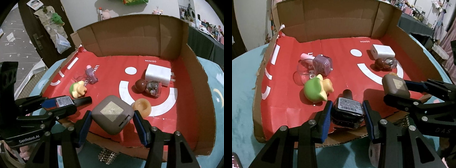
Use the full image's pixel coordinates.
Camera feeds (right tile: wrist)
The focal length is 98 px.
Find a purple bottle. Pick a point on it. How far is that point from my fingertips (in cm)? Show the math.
Where the fingertips would meet: pixel (347, 103), depth ≈ 13.1 cm
Purple bottle: pixel (322, 64), depth ≈ 17.4 cm
Forward = object depth − fingertip depth = 17.4 − 13.1 = 4.3 cm
Right of the fingertips ≈ -4.4 cm
Down from the fingertips ≈ -6.0 cm
Total distance = √(forward² + right² + down²) = √(4.3² + (-4.4)² + (-6.0)²) = 8.6 cm
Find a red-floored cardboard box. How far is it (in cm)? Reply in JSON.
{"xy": [341, 15], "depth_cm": 22.9}
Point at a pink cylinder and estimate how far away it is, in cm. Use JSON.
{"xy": [374, 154], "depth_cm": 9.5}
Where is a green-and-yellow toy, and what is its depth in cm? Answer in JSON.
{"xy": [316, 90], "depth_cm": 14.1}
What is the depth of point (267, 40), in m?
0.94
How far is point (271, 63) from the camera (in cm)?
14.8
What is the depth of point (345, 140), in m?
0.10
